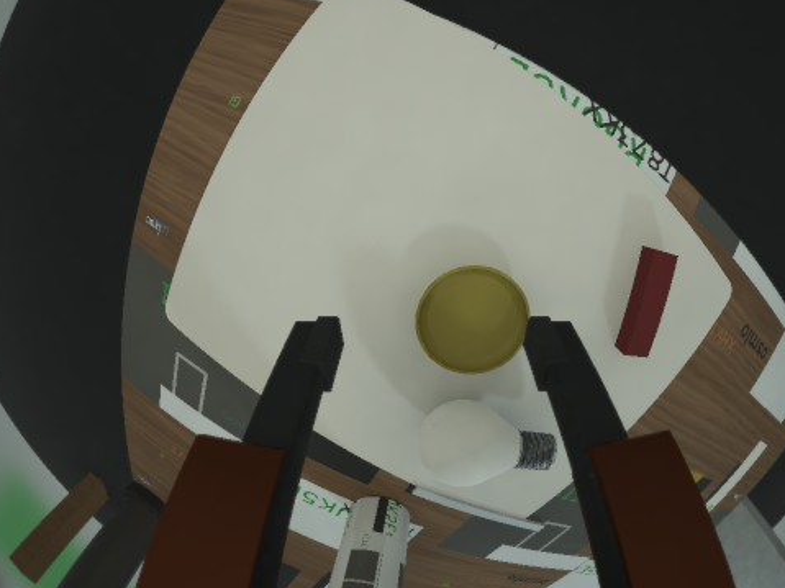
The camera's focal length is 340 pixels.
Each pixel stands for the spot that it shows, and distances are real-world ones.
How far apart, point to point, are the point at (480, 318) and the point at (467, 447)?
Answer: 7cm
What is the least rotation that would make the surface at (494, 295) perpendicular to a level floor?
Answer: 90 deg
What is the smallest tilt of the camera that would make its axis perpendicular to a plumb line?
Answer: 72 deg
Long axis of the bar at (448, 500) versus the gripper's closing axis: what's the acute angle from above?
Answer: 29 deg
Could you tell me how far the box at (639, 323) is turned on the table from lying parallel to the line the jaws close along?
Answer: 82 deg
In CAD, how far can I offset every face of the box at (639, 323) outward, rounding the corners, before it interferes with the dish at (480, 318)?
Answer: 7cm
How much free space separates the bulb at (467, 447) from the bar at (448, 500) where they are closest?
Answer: 5cm
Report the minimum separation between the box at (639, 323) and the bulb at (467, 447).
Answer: 7cm
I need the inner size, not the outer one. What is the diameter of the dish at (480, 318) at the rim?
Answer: 6cm
